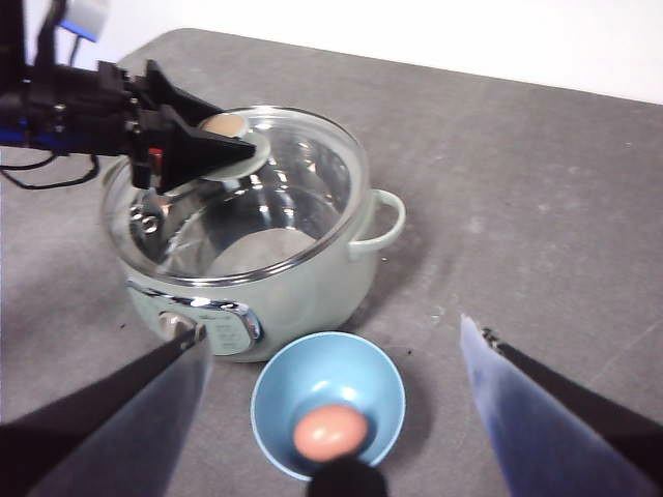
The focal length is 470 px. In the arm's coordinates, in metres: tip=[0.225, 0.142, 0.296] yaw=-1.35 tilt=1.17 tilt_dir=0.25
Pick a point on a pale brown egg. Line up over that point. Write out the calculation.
Pale brown egg: pixel (332, 432)
Where the gripper would land: below the image
Offset right in the image ≈ -0.016 m
Offset up in the image ≈ 0.083 m
Image right, in the arm's axes = (cos(yaw), sin(yaw)) = (cos(-1.35), sin(-1.35)) = (0.219, -0.976)
Image up, in the arm's axes = (-sin(yaw), cos(yaw)) = (0.976, 0.219)
Move = offset right * image right + offset up * image up = -0.016 * (0.219, -0.976) + 0.083 * (0.976, 0.219) = (0.078, 0.034) m
Target = tip + move = (0.225, 0.142) + (0.078, 0.034) = (0.303, 0.176) m
Length of the move = sqrt(0.078^2 + 0.034^2) = 0.085 m
Lined up already (within 0.02 m)? 0.085 >= 0.02, so no
